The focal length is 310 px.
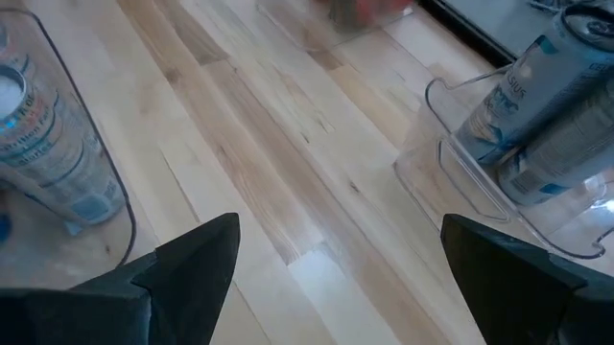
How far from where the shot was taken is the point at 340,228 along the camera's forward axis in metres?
0.300

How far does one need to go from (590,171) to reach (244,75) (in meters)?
0.365

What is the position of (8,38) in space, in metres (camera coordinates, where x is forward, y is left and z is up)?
(0.199, 0.194, 0.087)

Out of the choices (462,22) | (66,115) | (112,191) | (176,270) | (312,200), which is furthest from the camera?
(462,22)

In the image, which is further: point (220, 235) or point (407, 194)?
point (407, 194)

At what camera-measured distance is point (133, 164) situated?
1.015 ft

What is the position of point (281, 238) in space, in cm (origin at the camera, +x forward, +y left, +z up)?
(28.9, 2.7, -5.8)

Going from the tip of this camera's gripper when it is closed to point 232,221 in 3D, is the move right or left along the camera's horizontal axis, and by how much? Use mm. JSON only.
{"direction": "left", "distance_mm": 35}

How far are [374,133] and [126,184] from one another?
0.265 metres

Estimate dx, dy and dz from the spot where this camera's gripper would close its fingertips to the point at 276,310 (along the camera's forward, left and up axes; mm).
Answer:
(150, 39, -94)

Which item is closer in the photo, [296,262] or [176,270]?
[176,270]

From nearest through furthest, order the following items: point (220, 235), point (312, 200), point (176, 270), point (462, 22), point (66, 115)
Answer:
point (176, 270) → point (220, 235) → point (66, 115) → point (312, 200) → point (462, 22)

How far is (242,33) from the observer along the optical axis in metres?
0.422

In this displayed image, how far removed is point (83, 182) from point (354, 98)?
0.948ft

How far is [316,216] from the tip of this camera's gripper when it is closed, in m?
0.196

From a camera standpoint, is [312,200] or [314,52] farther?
[314,52]

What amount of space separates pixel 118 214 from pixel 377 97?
31.0cm

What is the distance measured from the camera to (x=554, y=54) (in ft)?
0.780

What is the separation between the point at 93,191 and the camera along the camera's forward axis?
0.239m

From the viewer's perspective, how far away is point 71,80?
0.352 meters

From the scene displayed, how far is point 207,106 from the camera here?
35.5 centimetres

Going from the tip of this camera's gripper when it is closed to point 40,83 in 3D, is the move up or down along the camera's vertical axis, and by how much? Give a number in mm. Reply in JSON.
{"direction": "up", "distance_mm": 73}

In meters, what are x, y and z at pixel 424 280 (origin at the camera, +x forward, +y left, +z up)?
(0.284, -0.103, -0.096)

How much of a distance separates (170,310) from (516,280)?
0.256ft

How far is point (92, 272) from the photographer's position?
0.257 metres

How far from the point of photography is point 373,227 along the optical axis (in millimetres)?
304
